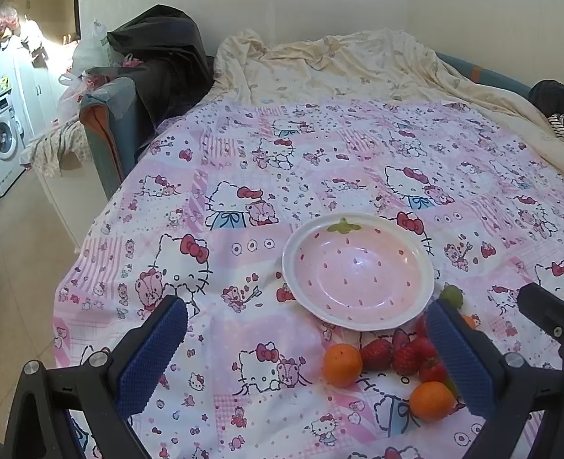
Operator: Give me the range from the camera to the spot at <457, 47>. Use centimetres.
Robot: 104.8
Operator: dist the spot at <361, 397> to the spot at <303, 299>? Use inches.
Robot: 5.0
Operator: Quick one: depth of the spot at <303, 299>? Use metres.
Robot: 0.309
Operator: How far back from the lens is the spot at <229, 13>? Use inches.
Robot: 46.7
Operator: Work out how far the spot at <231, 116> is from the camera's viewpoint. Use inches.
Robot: 28.8
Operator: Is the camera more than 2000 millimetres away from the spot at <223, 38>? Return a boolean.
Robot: false
